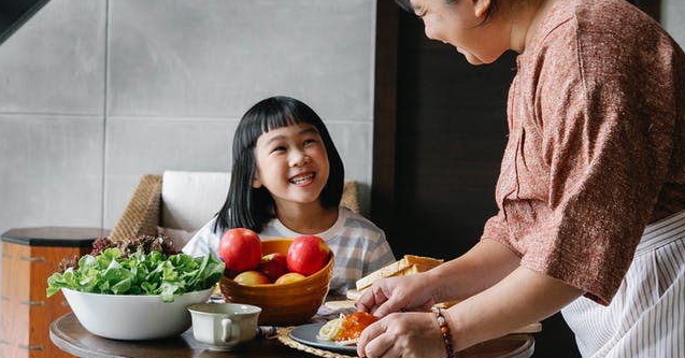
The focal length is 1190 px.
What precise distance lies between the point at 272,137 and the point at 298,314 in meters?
0.93

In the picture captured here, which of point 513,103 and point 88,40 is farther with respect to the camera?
point 88,40

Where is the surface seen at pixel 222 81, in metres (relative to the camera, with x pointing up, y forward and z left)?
(0.40, 4.86, 0.49)

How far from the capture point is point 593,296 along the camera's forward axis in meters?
1.59

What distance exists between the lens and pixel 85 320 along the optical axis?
2.04 m

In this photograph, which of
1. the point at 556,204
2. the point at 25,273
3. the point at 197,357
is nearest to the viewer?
the point at 556,204

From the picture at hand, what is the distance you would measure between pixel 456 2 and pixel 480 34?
0.07 m

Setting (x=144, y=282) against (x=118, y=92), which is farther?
(x=118, y=92)

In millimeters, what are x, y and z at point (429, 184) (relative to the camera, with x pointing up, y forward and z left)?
(-22, 4981, -363)

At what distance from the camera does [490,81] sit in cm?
495

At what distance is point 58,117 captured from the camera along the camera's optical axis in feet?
16.0

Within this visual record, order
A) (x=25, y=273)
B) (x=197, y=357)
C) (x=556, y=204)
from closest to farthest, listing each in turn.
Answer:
(x=556, y=204) < (x=197, y=357) < (x=25, y=273)

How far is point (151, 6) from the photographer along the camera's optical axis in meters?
4.84

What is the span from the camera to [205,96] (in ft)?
16.0

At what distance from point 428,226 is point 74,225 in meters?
1.47

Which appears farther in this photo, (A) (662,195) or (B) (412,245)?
(B) (412,245)

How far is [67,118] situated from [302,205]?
212 cm

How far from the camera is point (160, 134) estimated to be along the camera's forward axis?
193 inches

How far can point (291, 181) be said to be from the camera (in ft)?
9.79

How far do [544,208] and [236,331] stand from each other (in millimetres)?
541

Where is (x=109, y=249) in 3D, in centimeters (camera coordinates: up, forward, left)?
(-12, 209, 41)

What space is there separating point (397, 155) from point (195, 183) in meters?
0.87

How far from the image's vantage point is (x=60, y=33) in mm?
4839
